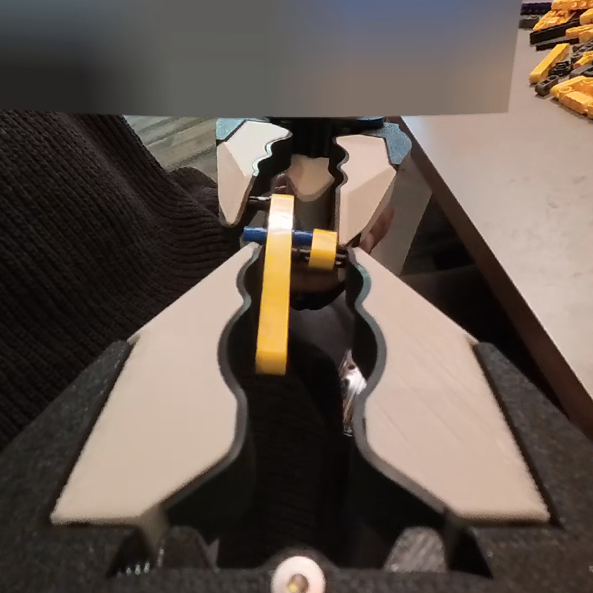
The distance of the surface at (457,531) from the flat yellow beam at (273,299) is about 3.3in.
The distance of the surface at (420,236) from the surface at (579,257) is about 34.6in.
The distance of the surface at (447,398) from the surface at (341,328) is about 11.3in.
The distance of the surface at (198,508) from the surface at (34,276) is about 6.7in.
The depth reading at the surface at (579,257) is 8.1in.
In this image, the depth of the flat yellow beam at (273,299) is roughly 5.3in.
